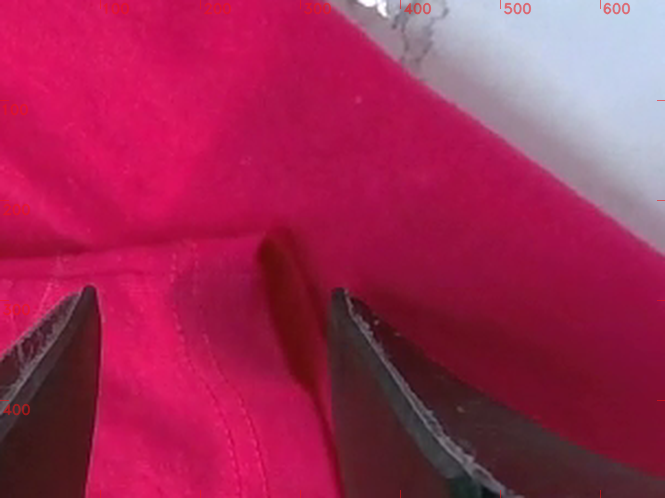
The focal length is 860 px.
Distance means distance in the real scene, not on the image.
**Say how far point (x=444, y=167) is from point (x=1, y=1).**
4.1 in.

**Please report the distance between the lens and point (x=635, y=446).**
5.5 in.

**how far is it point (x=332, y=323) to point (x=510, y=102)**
1.9 in.

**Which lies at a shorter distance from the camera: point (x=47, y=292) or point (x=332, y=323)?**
Point (x=332, y=323).

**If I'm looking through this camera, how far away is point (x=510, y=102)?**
6.0 in.

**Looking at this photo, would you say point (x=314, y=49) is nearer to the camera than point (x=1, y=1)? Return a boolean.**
True

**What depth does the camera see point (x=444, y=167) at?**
5.6 in.

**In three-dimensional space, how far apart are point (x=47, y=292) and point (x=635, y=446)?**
4.4 in.

